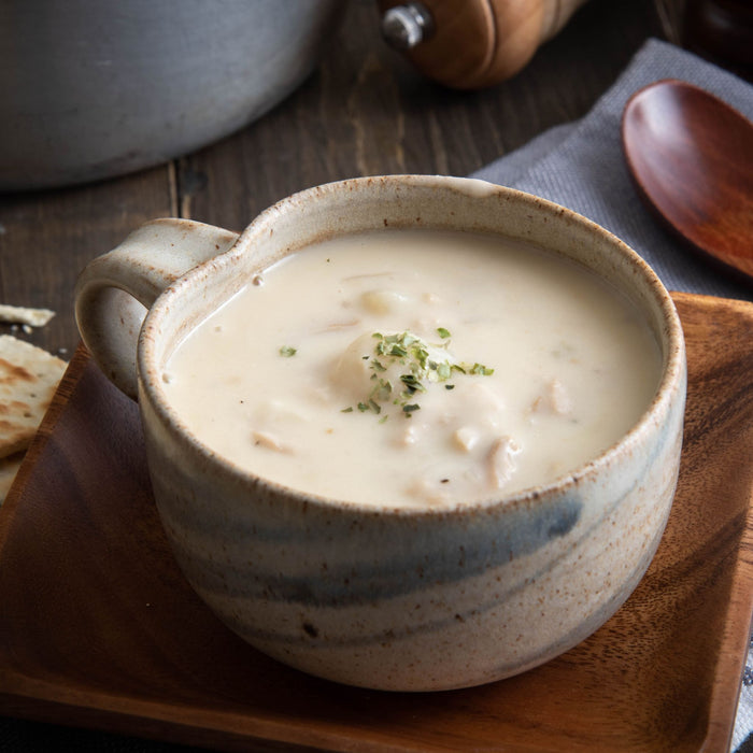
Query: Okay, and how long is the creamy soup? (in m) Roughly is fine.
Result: About 0.11 m
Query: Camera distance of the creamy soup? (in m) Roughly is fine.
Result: About 0.38 m
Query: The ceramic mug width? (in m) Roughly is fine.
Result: About 0.13 m
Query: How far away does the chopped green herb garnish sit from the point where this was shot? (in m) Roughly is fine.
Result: About 0.38 m
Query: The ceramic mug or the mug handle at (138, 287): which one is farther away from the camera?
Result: The mug handle
